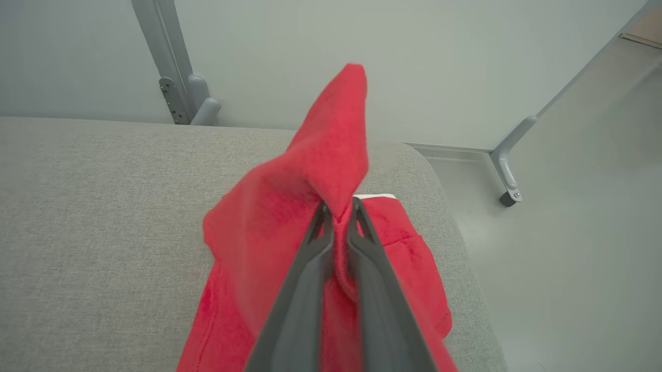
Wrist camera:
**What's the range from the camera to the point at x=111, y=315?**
206 mm

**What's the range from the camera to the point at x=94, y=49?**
511 mm

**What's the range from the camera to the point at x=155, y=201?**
271 mm

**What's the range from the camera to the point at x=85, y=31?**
480 mm

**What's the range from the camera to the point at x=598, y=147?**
1275 mm

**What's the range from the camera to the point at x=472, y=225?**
881 mm

